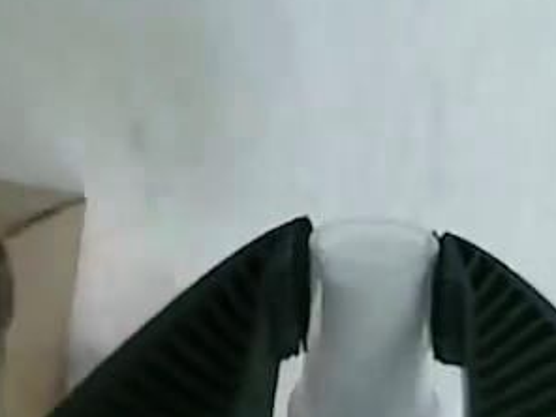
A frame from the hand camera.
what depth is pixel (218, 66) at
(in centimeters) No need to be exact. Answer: 19 centimeters
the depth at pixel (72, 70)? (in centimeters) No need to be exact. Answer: 19 centimeters
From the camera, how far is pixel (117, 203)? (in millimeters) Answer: 197 millimeters
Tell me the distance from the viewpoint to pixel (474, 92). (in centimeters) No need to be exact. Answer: 19 centimeters
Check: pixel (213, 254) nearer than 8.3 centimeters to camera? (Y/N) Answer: N
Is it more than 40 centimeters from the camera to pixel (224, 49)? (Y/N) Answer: N
